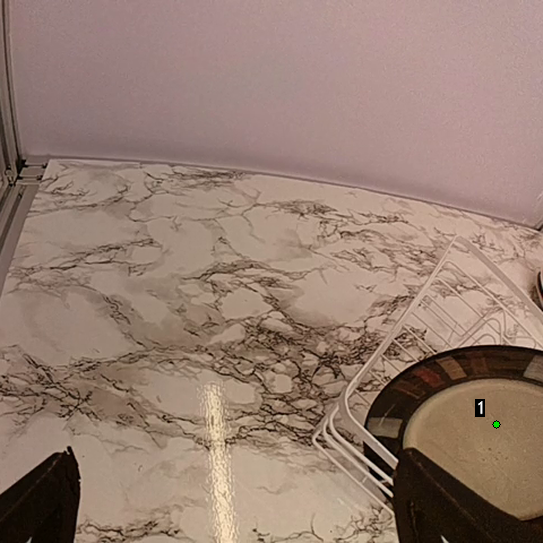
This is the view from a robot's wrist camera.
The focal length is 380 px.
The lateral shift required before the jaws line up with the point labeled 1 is 186 millimetres right.
